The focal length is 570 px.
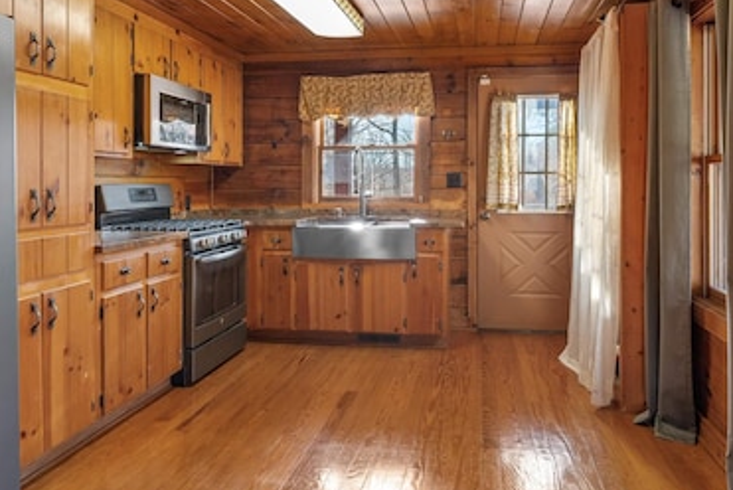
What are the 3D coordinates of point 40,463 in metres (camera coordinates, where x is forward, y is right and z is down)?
(2.51, -1.31, 0.86)

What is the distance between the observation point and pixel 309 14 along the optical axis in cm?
314

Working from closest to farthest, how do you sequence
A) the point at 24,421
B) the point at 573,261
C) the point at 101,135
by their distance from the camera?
the point at 24,421
the point at 101,135
the point at 573,261

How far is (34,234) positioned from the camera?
2305 mm

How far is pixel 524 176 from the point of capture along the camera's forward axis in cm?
447

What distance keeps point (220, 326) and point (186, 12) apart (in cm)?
201

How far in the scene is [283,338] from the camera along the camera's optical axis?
442 cm

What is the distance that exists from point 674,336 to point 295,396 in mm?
1999

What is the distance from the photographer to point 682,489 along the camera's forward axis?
2232mm

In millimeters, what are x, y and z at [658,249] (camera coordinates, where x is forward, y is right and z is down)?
(2726, 1457, 18)

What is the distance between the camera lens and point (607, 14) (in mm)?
2972

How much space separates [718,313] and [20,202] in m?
2.88

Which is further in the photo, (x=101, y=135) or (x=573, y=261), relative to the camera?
(x=573, y=261)

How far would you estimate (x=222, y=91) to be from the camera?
4.43 m

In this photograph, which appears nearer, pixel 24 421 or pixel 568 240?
pixel 24 421

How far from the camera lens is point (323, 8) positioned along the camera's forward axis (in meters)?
3.02

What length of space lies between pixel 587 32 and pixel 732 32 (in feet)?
7.28

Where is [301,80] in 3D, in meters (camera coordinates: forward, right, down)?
(4.66, -0.53, -1.40)

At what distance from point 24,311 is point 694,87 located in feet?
10.2

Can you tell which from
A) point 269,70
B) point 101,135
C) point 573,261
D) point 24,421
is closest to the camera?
point 24,421

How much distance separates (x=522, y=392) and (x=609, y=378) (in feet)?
1.64

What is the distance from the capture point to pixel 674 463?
2.44 m

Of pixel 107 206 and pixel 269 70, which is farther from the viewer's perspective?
pixel 269 70
